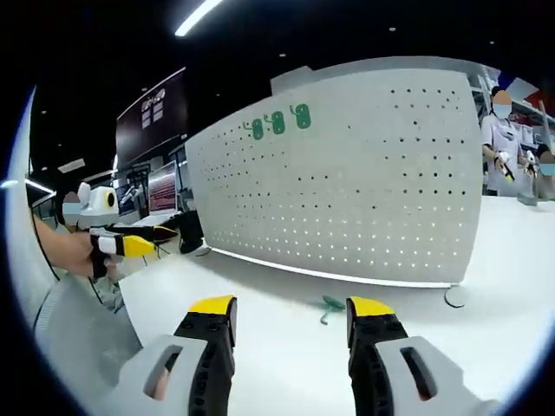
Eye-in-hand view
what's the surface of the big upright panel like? it's pale and dotted with rows of small round holes.
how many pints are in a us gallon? eight pints
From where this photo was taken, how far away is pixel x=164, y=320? About 26.0 centimetres.
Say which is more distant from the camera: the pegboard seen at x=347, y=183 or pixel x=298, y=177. Pixel x=298, y=177 is the farther one.
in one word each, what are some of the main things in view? pegboard, table, hooks, gripper, people, lights
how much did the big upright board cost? can't tell from the photo
